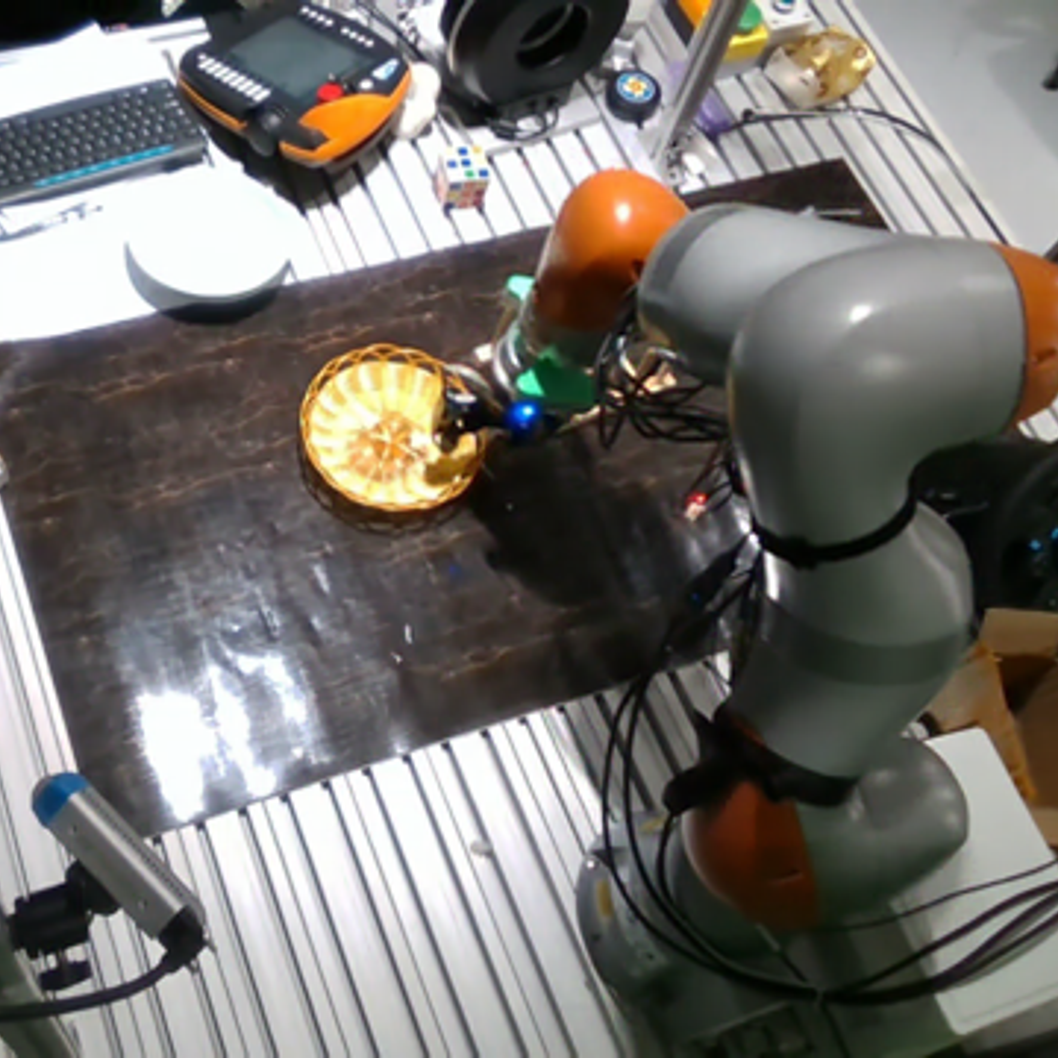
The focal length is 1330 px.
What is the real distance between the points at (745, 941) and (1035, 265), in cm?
51.8
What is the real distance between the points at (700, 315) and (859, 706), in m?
0.295
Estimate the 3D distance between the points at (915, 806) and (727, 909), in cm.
15.7
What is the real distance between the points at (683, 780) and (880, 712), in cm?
16.6
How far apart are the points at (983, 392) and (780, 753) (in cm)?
28.7
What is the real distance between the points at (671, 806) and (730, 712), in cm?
9.6
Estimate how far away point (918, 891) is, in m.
0.975
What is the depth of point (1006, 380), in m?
0.786
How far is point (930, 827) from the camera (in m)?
0.977
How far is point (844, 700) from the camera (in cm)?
89.9
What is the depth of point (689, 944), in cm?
116.0
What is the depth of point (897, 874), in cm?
96.5
